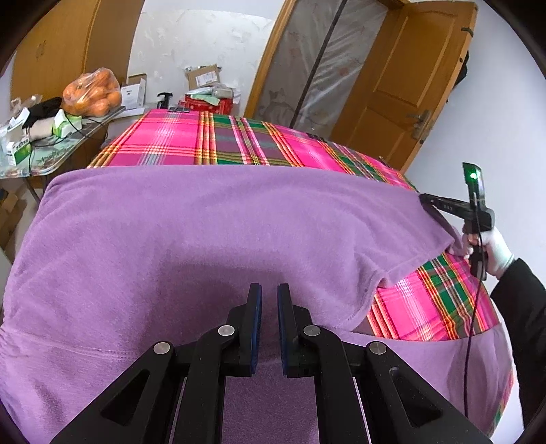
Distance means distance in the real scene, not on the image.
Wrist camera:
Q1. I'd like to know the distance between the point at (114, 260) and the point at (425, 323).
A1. 29.9 centimetres.

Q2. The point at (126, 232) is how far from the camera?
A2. 13.2 centimetres.

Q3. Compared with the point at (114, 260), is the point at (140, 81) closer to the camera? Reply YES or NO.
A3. NO.

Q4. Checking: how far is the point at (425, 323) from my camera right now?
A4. 17.4 centimetres.

